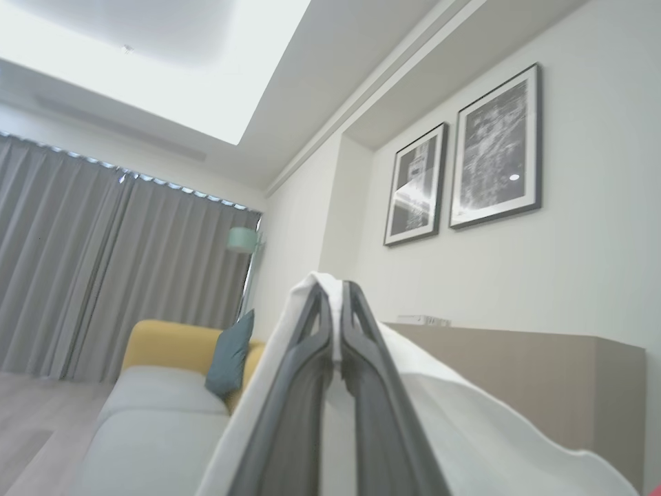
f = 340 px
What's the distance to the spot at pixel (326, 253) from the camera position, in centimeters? 215
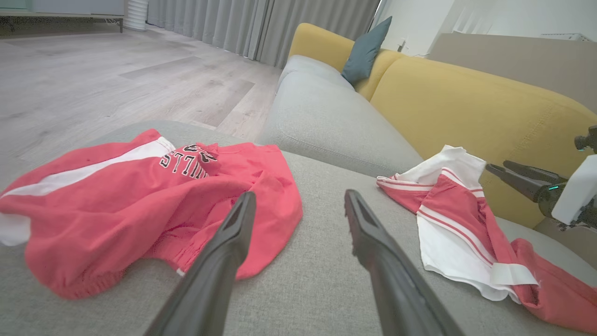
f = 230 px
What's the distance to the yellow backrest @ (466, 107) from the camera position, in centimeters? 74
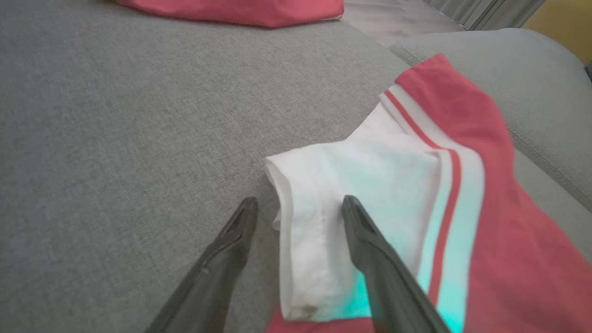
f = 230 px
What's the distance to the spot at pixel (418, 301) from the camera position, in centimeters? 6
